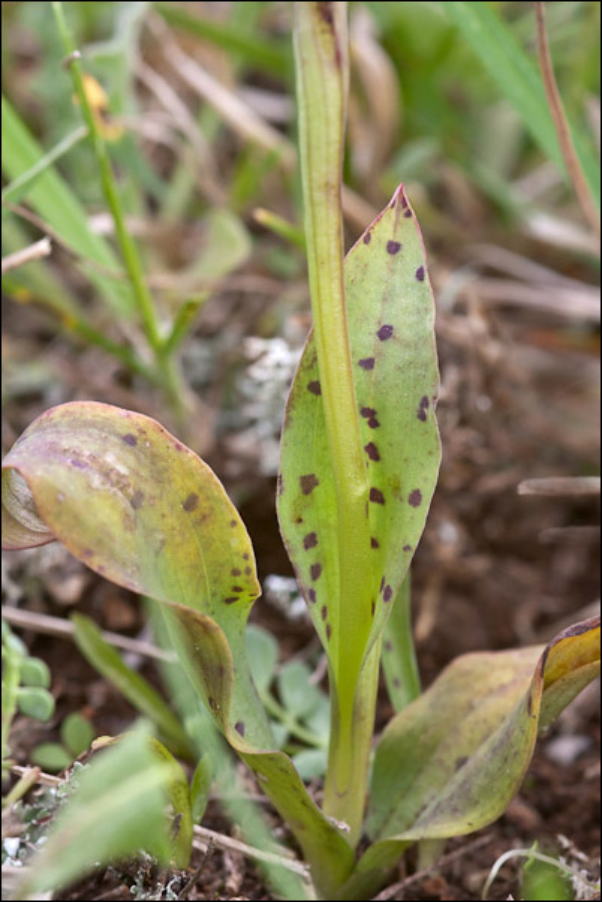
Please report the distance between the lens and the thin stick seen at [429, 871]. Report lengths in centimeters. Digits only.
25.5
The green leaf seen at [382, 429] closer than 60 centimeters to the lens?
yes
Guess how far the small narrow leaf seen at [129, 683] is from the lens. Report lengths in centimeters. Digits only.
27.8
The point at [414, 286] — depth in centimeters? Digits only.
23.6
